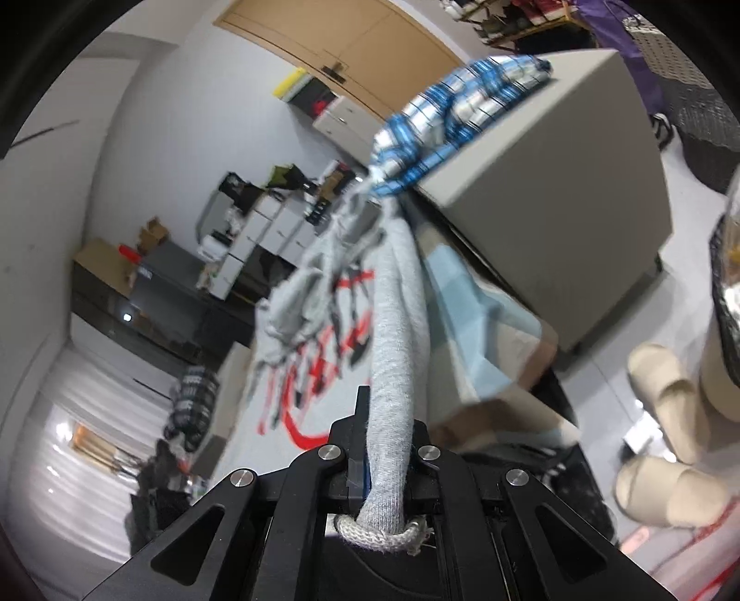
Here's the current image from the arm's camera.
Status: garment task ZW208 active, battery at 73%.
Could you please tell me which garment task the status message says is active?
The active garment task is ZW208.
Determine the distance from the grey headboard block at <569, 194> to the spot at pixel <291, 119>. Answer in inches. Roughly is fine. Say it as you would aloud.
Seventy-nine inches.
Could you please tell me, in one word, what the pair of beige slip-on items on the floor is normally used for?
Walking
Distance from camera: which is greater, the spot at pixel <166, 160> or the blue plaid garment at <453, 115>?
The spot at pixel <166, 160>.
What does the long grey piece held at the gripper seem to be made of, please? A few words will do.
Soft, knitted fabric
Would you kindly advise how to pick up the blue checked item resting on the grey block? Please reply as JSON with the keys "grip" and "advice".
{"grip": "gentle pinch on a fold", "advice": "Lift it slowly and support it from below so it does not unfold or slip."}
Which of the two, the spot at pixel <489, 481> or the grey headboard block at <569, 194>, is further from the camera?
The grey headboard block at <569, 194>.
